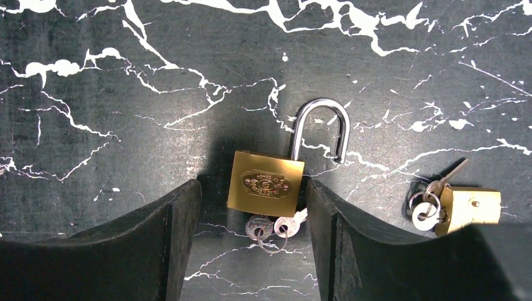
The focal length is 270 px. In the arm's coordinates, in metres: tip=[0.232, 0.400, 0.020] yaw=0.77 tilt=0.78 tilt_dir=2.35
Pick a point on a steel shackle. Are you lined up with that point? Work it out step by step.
Steel shackle: at (325, 103)
Spot straight below the gripper: (252, 185)
Offset right in the picture ~ 0.039 m
Offset up in the picture ~ 0.044 m
Picture right, in the arm's axes = (cos(yaw), sin(yaw)) = (cos(0.77), sin(0.77)) = (0.718, 0.696)
Picture up, in the arm's axes = (-sin(yaw), cos(yaw)) = (-0.696, 0.718)
Move = offset right * picture right + offset up * picture up = 0.039 * (0.718, 0.696) + 0.044 * (-0.696, 0.718) = (-0.003, 0.059) m
New position = tip + move = (0.232, 0.400) + (-0.003, 0.059) = (0.229, 0.459) m
Distance to move = sqrt((-0.003)**2 + 0.059**2) = 0.059 m
Lined up (within 0.02 m)? 0.059 >= 0.02, so no
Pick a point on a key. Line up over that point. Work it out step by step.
Key: at (435, 188)
Spot straight below the gripper: (252, 185)
Offset right in the picture ~ 0.100 m
Offset up in the picture ~ -0.002 m
Picture right, in the arm's axes = (cos(yaw), sin(yaw)) = (cos(0.77), sin(0.77)) = (0.718, 0.696)
Picture up, in the arm's axes = (-sin(yaw), cos(yaw)) = (-0.696, 0.718)
Move = offset right * picture right + offset up * picture up = 0.100 * (0.718, 0.696) + (-0.002) * (-0.696, 0.718) = (0.073, 0.068) m
New position = tip + move = (0.232, 0.400) + (0.073, 0.068) = (0.305, 0.468) m
Distance to move = sqrt(0.073**2 + 0.068**2) = 0.100 m
Lined up to begin with (within 0.02 m)? 0.100 >= 0.02, so no
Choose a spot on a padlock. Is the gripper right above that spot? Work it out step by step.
Padlock: at (470, 203)
Spot straight below the gripper: (252, 185)
Offset right in the picture ~ 0.115 m
Offset up in the picture ~ -0.009 m
Picture right, in the arm's axes = (cos(yaw), sin(yaw)) = (cos(0.77), sin(0.77)) = (0.718, 0.696)
Picture up, in the arm's axes = (-sin(yaw), cos(yaw)) = (-0.696, 0.718)
Move = offset right * picture right + offset up * picture up = 0.115 * (0.718, 0.696) + (-0.009) * (-0.696, 0.718) = (0.089, 0.074) m
New position = tip + move = (0.232, 0.400) + (0.089, 0.074) = (0.321, 0.474) m
Distance to move = sqrt(0.089**2 + 0.074**2) = 0.116 m
Lined up (within 0.02 m)? 0.116 >= 0.02, so no
